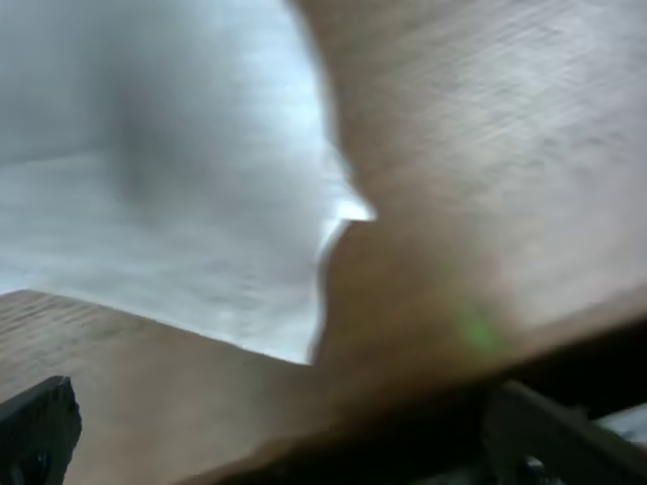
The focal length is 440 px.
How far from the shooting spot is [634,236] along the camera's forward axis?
0.566 feet

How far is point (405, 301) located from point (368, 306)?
14mm

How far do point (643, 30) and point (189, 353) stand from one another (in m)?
0.17

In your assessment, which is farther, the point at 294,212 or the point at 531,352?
the point at 531,352

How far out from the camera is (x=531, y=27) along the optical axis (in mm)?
113

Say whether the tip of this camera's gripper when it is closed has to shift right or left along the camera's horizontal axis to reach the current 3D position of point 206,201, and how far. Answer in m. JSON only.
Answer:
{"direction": "left", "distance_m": 0.024}

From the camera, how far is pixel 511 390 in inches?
3.58

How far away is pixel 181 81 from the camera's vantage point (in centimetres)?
10.1

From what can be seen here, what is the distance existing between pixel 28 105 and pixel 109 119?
0.02 metres

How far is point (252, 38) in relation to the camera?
99 mm

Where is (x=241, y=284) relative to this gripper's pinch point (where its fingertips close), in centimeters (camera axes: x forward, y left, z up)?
(5.2, 1.9, 2.0)

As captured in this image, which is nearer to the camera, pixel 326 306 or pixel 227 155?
pixel 227 155

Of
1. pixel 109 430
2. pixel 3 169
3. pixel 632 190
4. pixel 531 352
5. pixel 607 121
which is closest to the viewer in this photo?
pixel 3 169

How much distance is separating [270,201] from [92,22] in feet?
0.21

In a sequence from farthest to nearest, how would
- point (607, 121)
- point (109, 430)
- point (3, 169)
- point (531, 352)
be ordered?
point (531, 352) > point (109, 430) > point (607, 121) > point (3, 169)

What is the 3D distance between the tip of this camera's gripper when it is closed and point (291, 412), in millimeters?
119

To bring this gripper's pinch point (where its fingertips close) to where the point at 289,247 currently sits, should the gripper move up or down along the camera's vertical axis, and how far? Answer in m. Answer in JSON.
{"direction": "up", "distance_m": 0.033}

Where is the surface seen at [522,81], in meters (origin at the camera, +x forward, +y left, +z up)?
(0.122, -0.053, 0.043)

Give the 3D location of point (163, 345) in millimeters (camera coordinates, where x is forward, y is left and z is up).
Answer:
(158, 60, -38)

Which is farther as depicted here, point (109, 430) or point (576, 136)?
point (109, 430)

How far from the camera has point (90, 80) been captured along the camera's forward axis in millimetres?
96

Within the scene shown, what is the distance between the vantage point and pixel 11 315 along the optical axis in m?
0.13

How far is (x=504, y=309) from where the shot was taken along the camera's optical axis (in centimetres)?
18.5

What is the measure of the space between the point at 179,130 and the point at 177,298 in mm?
61

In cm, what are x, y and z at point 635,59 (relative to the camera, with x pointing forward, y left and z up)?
(12.5, -8.4, 4.9)

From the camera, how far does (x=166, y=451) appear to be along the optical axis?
20.5cm

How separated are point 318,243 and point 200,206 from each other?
40mm
